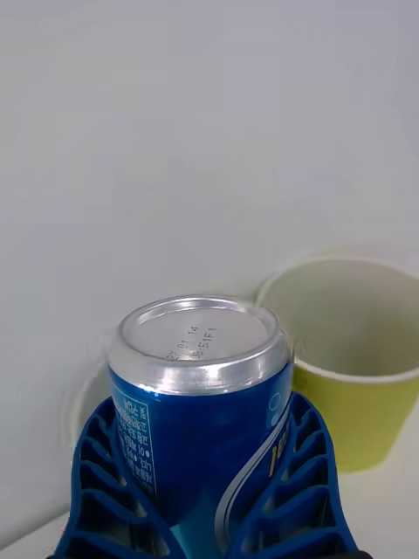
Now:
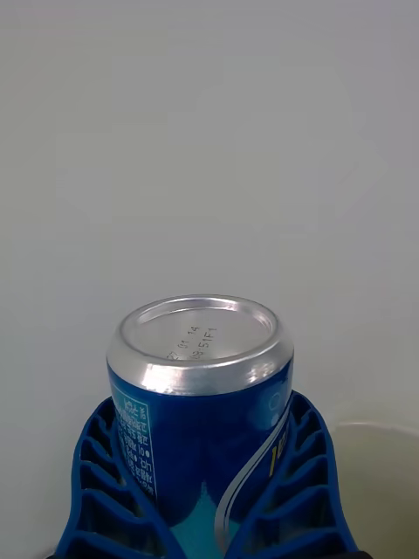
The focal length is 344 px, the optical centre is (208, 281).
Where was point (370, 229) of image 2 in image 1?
[332, 114]
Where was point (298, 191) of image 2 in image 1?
[269, 90]
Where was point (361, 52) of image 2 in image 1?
out of view
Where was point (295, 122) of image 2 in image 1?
[263, 27]
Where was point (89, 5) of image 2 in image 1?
out of view
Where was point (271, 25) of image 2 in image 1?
out of view
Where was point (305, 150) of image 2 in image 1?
[273, 52]
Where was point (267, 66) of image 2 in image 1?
out of view
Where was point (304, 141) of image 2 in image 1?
[271, 44]
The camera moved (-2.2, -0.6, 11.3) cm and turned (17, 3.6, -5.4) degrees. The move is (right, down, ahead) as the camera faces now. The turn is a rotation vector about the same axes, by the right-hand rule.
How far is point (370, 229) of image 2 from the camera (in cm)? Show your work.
Match in image 1: (332, 114)
Lens distortion: small
Without the rotation = (332, 114) rotated by (-17, -3.6, 5.4) degrees = (308, 239)
Disparity in x = 308 - 370 = -62 px
Pixels from centre = 308 - 208 = 100 px
Depth = (focal length · move right - pixels from centre · move ahead) / disparity = (344 · (-2.2) - 100 · 11.3) / (-62) = (-756.8 - 1130) / (-62) = -1886.8 / (-62) = 30.4 cm
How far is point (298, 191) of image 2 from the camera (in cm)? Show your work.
Match in image 1: (269, 90)
Lens distortion: small
Without the rotation = (269, 90) rotated by (-17, -3.6, 5.4) degrees = (253, 213)
Disparity in x = 253 - 298 = -45 px
Pixels from centre = 253 - 208 = 45 px
Depth = (focal length · move right - pixels from centre · move ahead) / disparity = (344 · (-2.2) - 45 · 11.3) / (-45) = (-756.8 - 508.5) / (-45) = -1265.3 / (-45) = 28.1 cm
